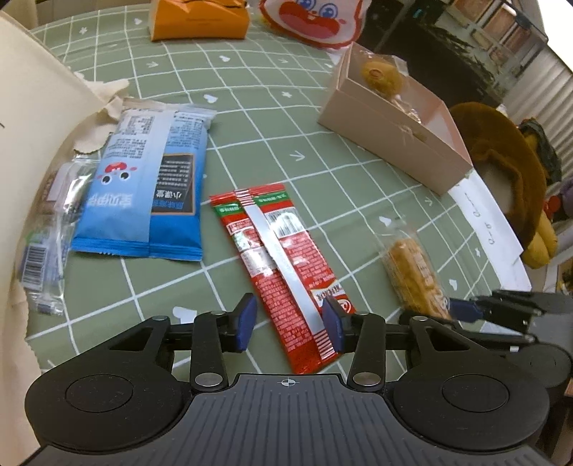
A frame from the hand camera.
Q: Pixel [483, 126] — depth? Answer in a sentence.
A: Measured from the camera, pixel [483, 126] is 59.4cm away.
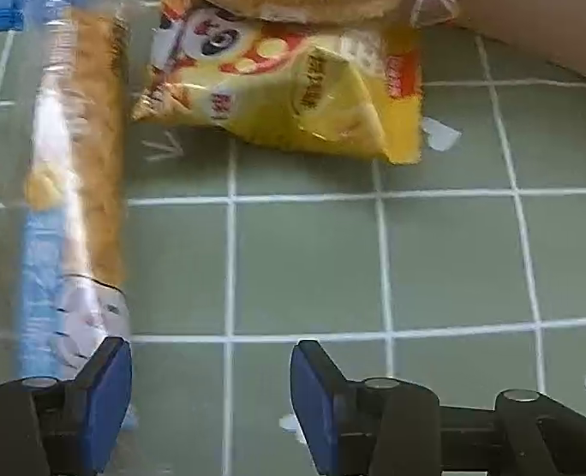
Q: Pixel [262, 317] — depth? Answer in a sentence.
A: Measured from the camera, pixel [262, 317] is 19.9cm away.
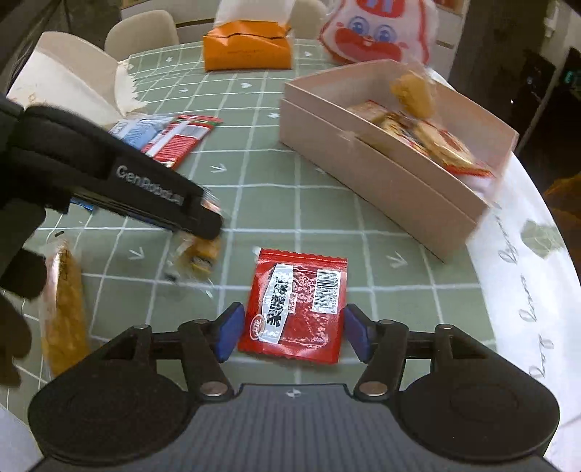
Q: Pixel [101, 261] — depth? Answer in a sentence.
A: Measured from the camera, pixel [101, 261] is 18.5cm away.
